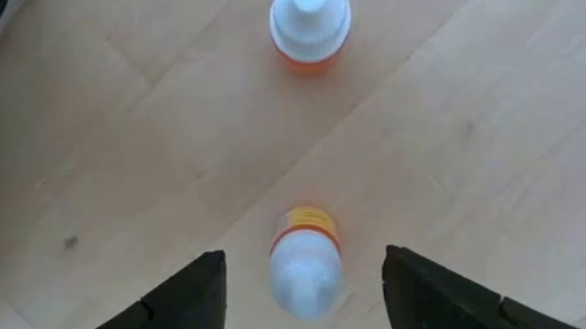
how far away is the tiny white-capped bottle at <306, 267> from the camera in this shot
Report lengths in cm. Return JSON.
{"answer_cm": 9.9}

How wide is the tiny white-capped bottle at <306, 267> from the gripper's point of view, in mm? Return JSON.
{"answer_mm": 17}

